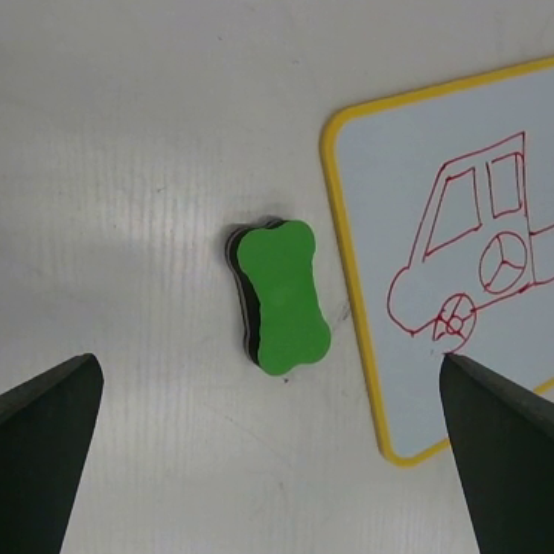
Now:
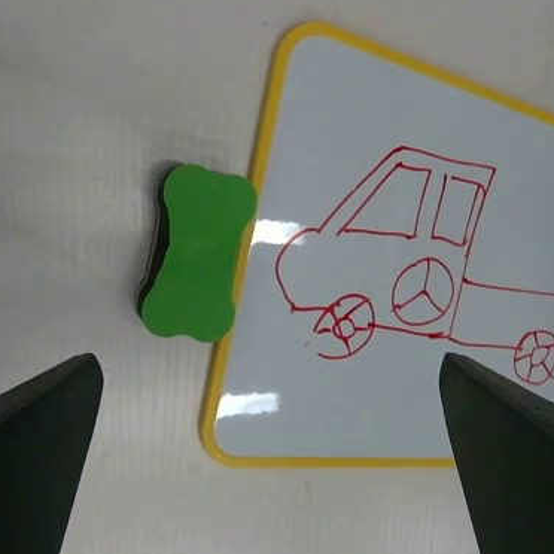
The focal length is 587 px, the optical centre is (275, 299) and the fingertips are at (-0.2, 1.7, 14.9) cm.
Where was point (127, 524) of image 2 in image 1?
[104, 533]
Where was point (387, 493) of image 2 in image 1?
[363, 491]
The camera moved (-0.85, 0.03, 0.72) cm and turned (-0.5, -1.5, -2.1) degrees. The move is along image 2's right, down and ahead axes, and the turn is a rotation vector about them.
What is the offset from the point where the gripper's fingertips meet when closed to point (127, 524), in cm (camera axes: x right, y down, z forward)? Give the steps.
Same point in image 1: (104, 533)
Lens distortion: small
Without the rotation = (104, 533) rotated by (0.5, 1.5, 2.1) degrees = (113, 519)
Shift in x = 113 − 127 = -14 px
Pixels from centre = 113 − 275 = -162 px
Depth = (focal length × move right − pixels from centre × move ahead) ÷ shift = (587 × (-0.85) − (-162) × 0.72) ÷ (-14) = (-498.95 − (-116.64)) ÷ (-14) = -382.31 ÷ (-14) = 27.3 cm
Right of the camera ≈ -7.0 cm
Down from the camera ≈ 10.6 cm
From the fingertips = (right, down, depth) − fingertips = (-7.0, 10.6, 27.3) − (-0.2, 1.7, 14.9) = (-6.8, 8.9, 12.4) cm
Between the fingers? no
